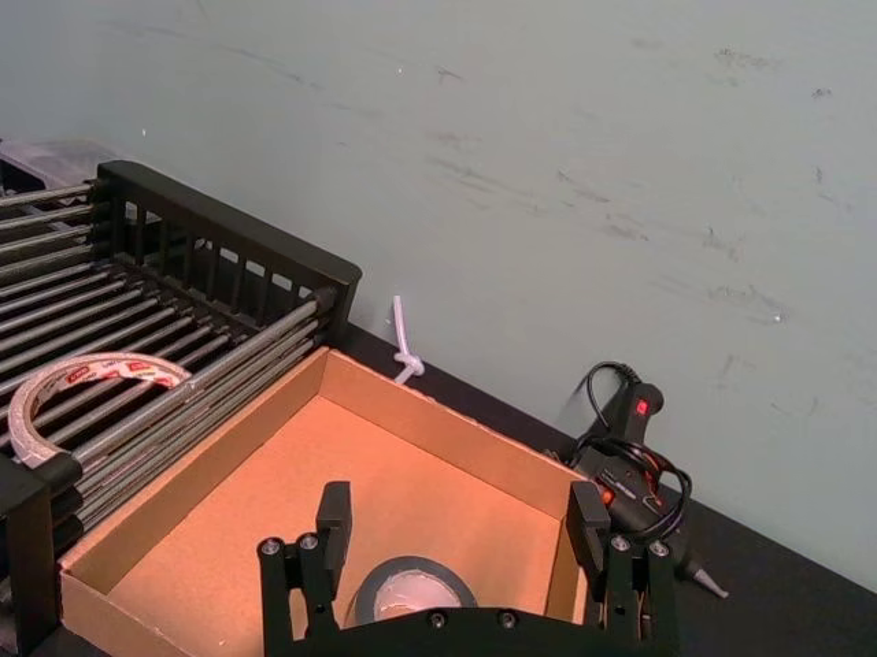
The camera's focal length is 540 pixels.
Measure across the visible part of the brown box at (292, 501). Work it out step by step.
True size ≈ 25.1 cm
Opposite edges: (102, 524), (567, 470)
Size in the image = sqrt((567 - 102)^2 + (524 - 470)^2) = 468 px
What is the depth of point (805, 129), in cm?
31.8
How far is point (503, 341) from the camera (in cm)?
44.4
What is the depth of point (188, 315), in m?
0.394
